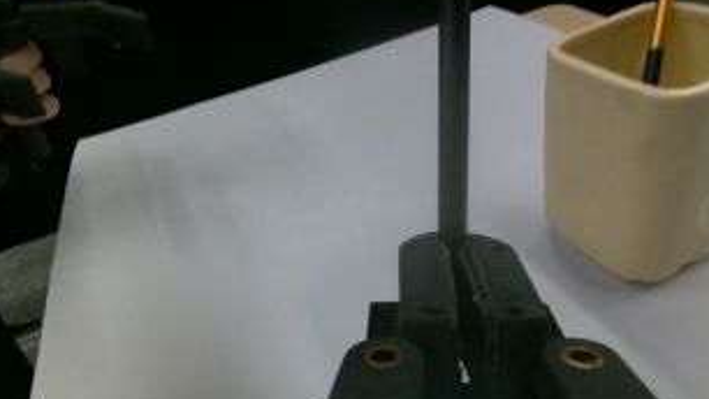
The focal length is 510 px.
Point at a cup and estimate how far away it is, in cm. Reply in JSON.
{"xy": [654, 147], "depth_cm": 20.1}
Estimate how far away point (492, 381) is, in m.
0.078
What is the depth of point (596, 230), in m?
0.256
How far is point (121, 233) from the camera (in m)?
0.379
